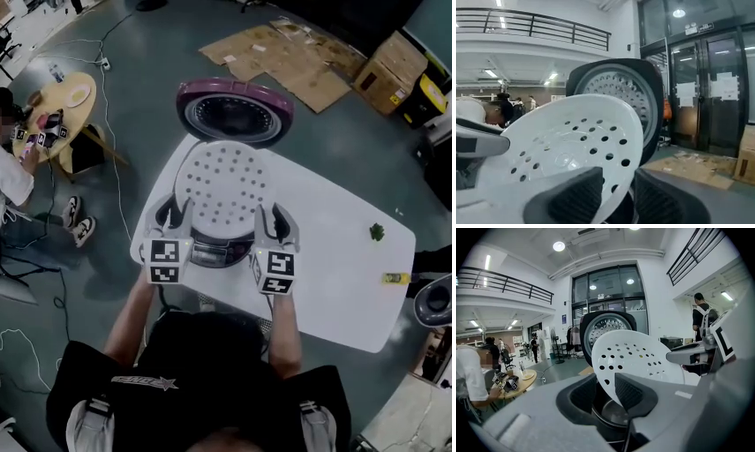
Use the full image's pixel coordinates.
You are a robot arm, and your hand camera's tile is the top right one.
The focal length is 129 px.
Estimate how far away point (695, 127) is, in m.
2.56
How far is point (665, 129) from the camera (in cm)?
311.4
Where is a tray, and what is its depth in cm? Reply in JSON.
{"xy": [567, 141], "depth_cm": 16.7}
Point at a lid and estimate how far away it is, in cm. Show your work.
Pixel: (621, 88)
Edges: (590, 63), (661, 126)
Span in pixels = sqrt((661 - 590)**2 + (126 - 63)**2) = 95 px
Real span ~ 21.8 cm
Distance = focal length * real span / span in pixels = 129 * 21.8 / 95 = 29.6 cm
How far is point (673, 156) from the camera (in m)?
2.31
